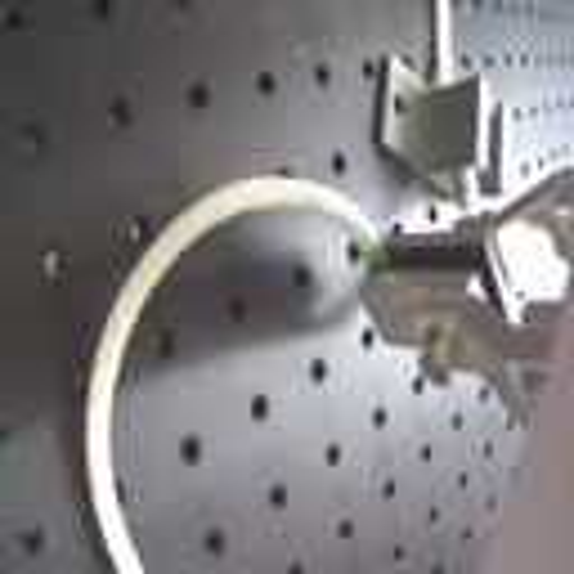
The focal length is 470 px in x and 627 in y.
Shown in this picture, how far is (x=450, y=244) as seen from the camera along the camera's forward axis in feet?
0.412

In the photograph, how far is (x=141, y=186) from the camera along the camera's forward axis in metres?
0.123

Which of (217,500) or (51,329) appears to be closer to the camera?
(51,329)

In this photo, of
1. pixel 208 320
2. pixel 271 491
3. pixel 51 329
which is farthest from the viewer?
pixel 271 491

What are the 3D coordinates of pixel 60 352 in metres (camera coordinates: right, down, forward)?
(-0.057, 0.013, 0.111)

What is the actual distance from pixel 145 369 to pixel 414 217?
4.58 inches

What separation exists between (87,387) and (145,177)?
0.149ft

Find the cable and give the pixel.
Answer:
(204, 226)

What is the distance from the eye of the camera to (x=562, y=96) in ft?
0.926

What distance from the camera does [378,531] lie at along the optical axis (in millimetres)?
175

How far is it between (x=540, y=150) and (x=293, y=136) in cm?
18.7

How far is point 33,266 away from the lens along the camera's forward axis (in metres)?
0.107

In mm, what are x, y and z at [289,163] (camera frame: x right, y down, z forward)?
(2, -30, 151)

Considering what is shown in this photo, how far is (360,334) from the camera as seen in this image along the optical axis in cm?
17.7

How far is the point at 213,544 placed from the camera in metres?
0.141

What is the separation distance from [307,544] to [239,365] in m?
0.056

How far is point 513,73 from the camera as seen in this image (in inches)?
9.45

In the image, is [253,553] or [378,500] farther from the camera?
[378,500]
